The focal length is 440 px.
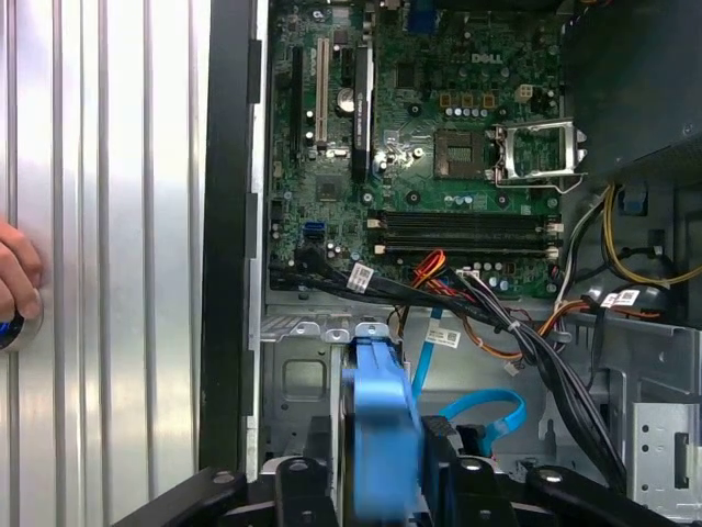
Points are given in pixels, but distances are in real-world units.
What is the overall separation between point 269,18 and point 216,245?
0.126m

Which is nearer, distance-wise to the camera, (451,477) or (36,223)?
(451,477)

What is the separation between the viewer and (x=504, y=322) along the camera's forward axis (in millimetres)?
301

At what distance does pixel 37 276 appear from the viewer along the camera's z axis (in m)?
0.373

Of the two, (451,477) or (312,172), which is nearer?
(451,477)

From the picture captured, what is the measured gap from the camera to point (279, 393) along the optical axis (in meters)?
0.374

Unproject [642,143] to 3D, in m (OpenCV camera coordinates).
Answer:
(0.190, -0.081, 0.279)

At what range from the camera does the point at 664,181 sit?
1.152 feet

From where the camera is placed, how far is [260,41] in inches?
8.38

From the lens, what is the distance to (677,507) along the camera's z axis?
0.722 ft

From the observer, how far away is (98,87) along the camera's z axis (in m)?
0.379

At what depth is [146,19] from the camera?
38.1 centimetres

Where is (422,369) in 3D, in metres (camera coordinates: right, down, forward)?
(0.055, 0.075, 0.321)

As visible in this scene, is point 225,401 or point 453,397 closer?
point 225,401

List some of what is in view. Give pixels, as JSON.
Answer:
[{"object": "tangled cables", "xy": [516, 335]}, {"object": "disk", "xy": [378, 429]}]

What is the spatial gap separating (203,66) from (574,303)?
1.220ft

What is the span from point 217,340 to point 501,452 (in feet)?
0.956

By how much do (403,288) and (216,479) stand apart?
0.660 ft
